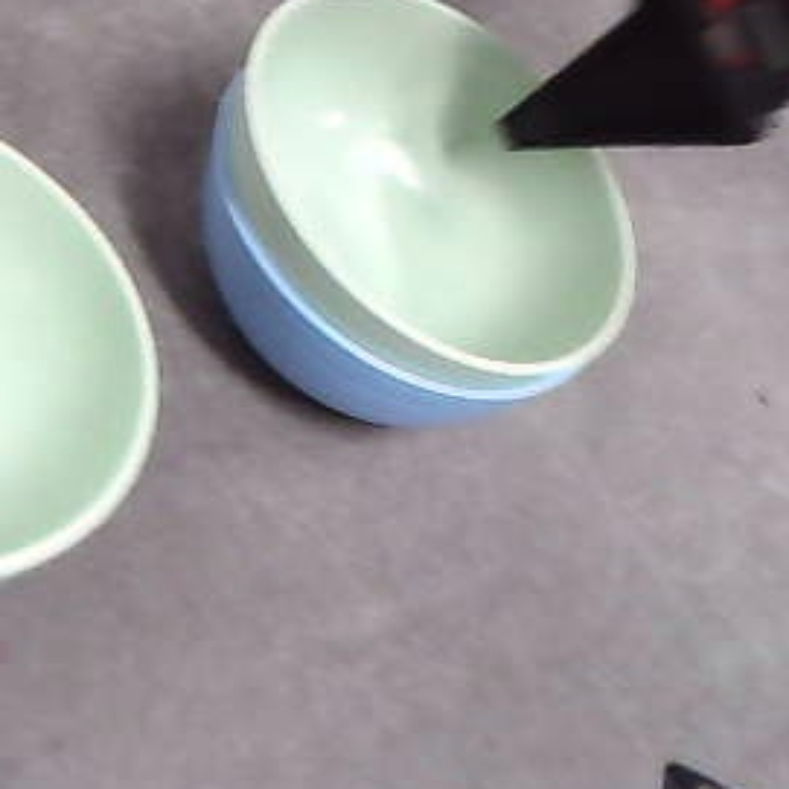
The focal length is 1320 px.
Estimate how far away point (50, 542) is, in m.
0.300
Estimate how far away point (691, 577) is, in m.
0.474
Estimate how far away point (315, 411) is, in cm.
43.1
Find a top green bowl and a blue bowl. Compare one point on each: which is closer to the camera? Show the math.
Top green bowl: at (473, 257), depth ≈ 47.0 cm
Blue bowl: at (312, 356), depth ≈ 39.6 cm
Comparison: 39.6 < 47.0
Closer: blue bowl
